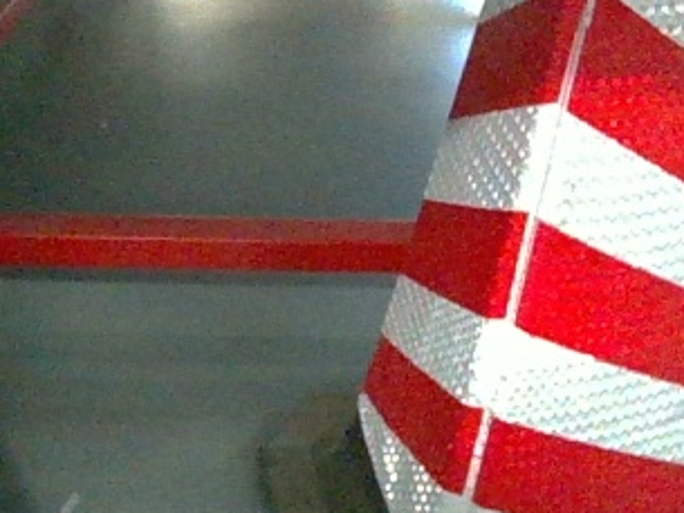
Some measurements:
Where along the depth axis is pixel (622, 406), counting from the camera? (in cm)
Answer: roughly 58.8 centimetres
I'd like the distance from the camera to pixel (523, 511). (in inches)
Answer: roughly 24.0 inches
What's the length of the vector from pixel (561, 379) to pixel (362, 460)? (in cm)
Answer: roughly 26.6 centimetres
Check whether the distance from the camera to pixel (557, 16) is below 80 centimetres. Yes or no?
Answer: yes
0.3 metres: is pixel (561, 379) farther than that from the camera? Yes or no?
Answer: yes
